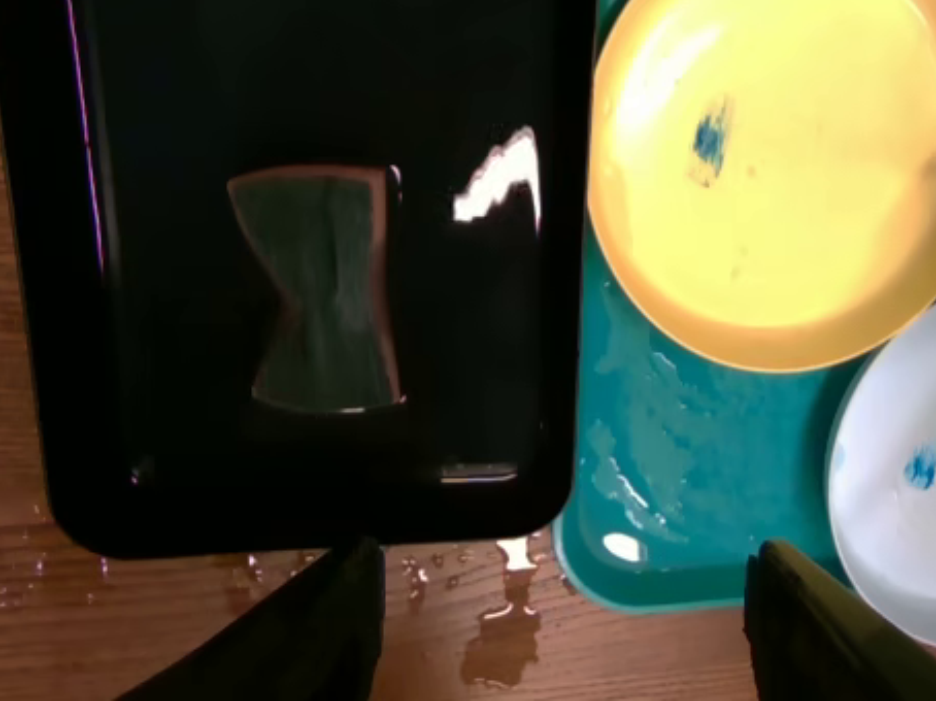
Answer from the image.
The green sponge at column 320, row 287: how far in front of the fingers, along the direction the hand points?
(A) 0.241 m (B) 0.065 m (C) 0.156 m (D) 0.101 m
C
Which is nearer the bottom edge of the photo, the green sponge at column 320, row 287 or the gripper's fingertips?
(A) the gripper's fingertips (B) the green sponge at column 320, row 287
A
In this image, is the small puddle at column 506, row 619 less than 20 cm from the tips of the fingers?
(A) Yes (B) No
B
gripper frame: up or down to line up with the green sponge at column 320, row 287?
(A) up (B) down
B
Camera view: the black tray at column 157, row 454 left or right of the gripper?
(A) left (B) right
A
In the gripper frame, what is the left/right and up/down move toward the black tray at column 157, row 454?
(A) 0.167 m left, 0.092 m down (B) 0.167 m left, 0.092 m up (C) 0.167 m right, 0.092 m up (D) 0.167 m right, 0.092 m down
A
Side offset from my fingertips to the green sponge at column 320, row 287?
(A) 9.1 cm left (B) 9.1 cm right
A
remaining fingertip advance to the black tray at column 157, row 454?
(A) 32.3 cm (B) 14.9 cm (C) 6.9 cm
B
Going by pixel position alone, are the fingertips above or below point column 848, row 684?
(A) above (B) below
A
